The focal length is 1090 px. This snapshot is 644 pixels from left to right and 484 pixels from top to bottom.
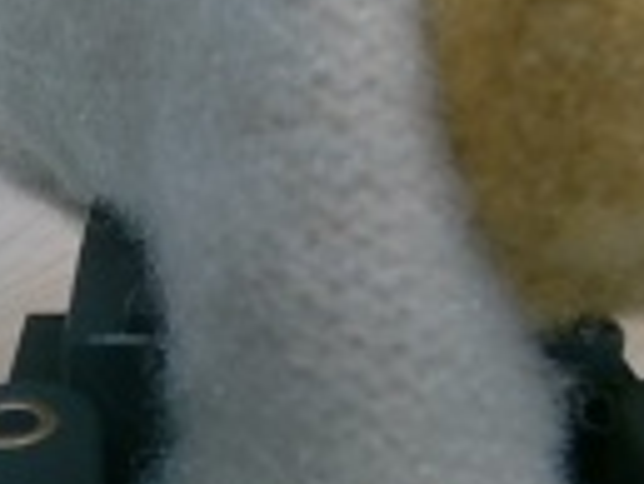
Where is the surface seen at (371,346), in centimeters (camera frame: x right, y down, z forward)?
(0.3, 0.7, 7.1)

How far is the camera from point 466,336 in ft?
0.237

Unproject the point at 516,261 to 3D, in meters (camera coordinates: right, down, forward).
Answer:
(0.013, 0.001, 0.074)

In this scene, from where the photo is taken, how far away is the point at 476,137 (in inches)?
2.82

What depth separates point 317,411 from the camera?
0.235ft

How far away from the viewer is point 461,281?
0.072m

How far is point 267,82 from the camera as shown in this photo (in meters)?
0.072

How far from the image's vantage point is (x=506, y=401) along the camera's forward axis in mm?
74

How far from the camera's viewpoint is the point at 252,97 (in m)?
0.072

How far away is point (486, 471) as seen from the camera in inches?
2.86

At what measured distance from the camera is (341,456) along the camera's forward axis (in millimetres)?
71

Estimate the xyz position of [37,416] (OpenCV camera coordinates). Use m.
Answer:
(-0.022, 0.013, 0.080)
